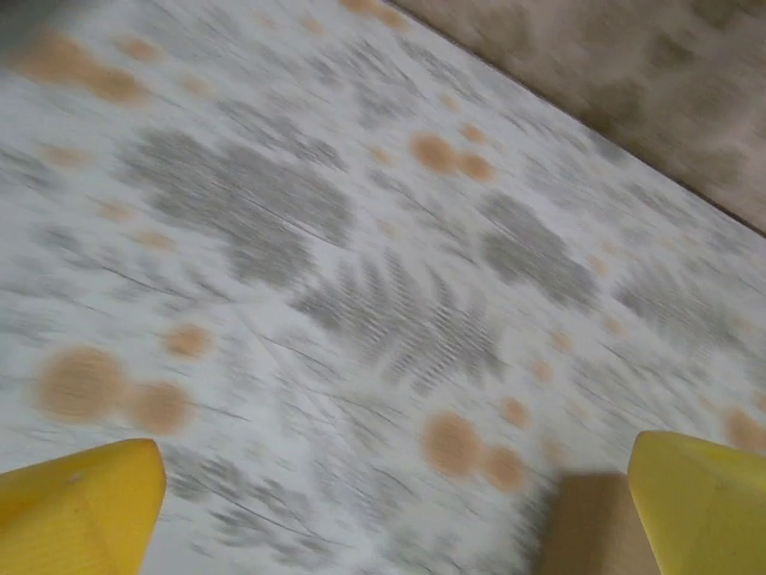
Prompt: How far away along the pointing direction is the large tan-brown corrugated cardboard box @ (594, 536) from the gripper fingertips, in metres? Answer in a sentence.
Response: The gripper's remaining advance to be level with the large tan-brown corrugated cardboard box @ (594, 536) is 0.109 metres.

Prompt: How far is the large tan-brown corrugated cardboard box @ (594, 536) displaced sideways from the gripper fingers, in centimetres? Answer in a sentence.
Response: The TCP must translate sideways to align with the large tan-brown corrugated cardboard box @ (594, 536), by 11.8 centimetres to the right.

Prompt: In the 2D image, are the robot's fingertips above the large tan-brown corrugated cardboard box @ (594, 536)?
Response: Yes.

